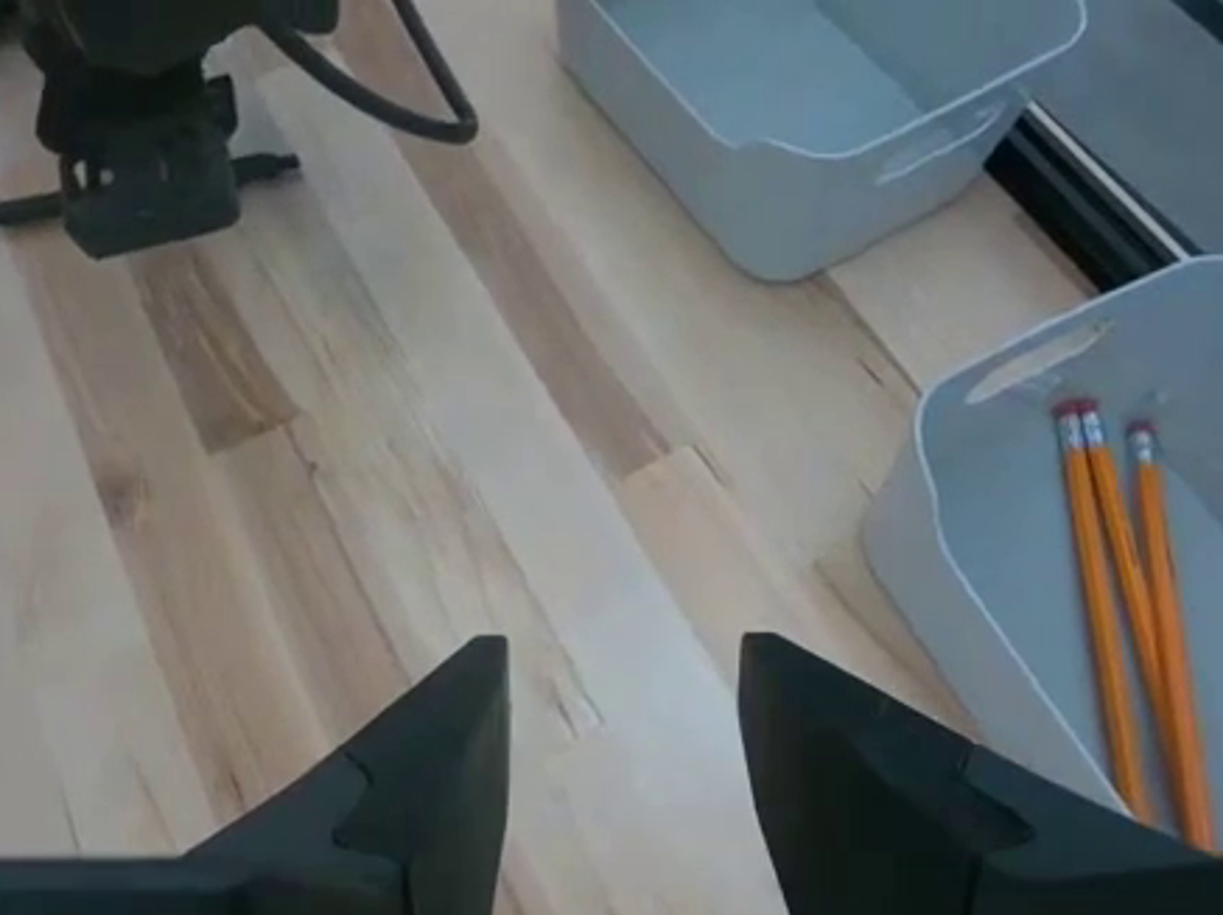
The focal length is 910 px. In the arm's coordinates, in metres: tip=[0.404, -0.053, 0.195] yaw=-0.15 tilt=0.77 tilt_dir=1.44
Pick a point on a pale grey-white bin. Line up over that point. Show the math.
Pale grey-white bin: at (1210, 351)
Where the gripper would land: (583, 814)
Error right in the image: about 0.215 m
Error up in the image: about 0.147 m
Image right, in the arm's axes = (cos(yaw), sin(yaw)) = (cos(-0.15), sin(-0.15)) = (0.989, -0.149)
Image up, in the arm's axes = (-sin(yaw), cos(yaw)) = (0.149, 0.989)
Move = error right * image right + error up * image up = 0.215 * (0.989, -0.149) + 0.147 * (0.149, 0.989) = (0.235, 0.113) m
Goal = tip + move = (0.404, -0.053) + (0.235, 0.113) = (0.639, 0.060) m
Distance to move = sqrt(0.235^2 + 0.113^2) = 0.261 m
Lined up to begin with (within 0.02 m)? 0.261 >= 0.02, so no
